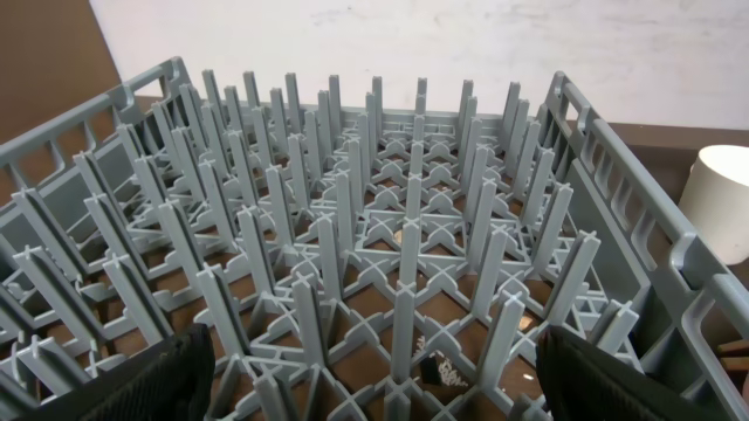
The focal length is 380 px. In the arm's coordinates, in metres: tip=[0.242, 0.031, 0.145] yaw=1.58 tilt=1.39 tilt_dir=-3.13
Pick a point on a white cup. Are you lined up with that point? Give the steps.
White cup: pixel (714, 204)
Spot straight below the gripper: below the image
Offset right in the image ~ 0.265 m
Offset up in the image ~ 0.187 m
Image right, in the arm's axes = (cos(yaw), sin(yaw)) = (cos(1.58), sin(1.58)) = (-0.009, 1.000)
Image up, in the arm's axes = (-sin(yaw), cos(yaw)) = (-1.000, -0.009)
Move = offset right * image right + offset up * image up = 0.265 * (-0.009, 1.000) + 0.187 * (-1.000, -0.009) = (-0.189, 0.263) m
Target = tip + move = (0.242, 0.031) + (-0.189, 0.263) = (0.053, 0.294) m
Distance to move = sqrt((-0.189)**2 + 0.263**2) = 0.324 m
Lined up (within 0.02 m)? 0.324 >= 0.02, so no
